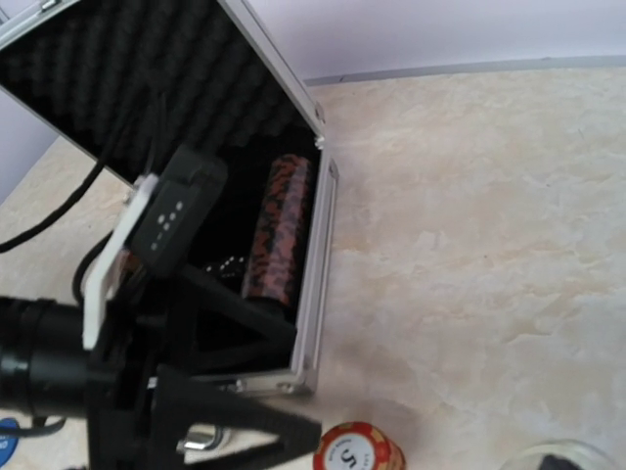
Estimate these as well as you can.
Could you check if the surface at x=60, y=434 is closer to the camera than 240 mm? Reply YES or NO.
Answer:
NO.
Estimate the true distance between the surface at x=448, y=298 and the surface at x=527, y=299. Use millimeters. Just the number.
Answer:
50
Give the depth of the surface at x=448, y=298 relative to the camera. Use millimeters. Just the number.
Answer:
311
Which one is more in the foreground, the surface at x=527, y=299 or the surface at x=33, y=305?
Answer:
surface at x=33, y=305
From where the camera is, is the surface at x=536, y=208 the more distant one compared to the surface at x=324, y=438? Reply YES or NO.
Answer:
YES.
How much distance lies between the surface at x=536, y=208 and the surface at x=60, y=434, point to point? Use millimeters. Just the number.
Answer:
406
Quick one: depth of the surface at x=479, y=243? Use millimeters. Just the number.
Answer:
327
